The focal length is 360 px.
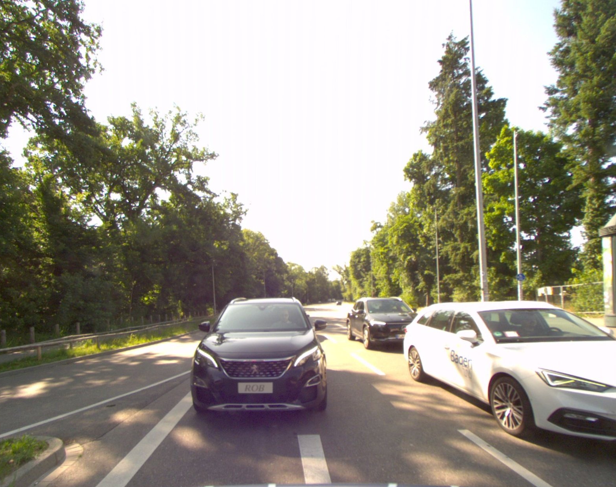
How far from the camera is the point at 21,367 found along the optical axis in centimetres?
947

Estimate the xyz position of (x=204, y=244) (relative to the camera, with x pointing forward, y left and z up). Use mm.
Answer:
(32419, 9669, -203)

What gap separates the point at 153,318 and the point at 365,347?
22.4 m

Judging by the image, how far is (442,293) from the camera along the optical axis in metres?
45.9

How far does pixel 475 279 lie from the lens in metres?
43.9

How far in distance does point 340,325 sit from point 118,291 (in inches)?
652

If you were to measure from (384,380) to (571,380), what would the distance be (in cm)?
404

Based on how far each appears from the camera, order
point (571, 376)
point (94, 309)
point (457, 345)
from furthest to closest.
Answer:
point (94, 309)
point (457, 345)
point (571, 376)

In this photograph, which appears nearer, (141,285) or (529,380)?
(529,380)

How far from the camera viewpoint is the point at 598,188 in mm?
27784

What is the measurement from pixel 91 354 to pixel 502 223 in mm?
33055

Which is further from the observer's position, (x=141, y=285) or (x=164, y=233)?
(x=141, y=285)

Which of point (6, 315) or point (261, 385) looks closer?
point (261, 385)

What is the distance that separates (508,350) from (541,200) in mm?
33101

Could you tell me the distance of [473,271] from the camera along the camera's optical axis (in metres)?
38.8

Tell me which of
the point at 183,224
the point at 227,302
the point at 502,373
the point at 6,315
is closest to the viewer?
the point at 502,373

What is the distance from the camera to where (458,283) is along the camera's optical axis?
46.2 metres

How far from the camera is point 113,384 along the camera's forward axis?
7.21 metres

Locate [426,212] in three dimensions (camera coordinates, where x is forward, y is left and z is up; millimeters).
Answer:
(46172, -13936, 3259)

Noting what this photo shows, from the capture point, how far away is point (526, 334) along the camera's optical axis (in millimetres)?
5386

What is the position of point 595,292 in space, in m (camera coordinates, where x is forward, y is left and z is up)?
(23.19, -17.05, -3.18)

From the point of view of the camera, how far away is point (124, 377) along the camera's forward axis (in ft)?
26.0

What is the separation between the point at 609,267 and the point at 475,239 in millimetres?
26976
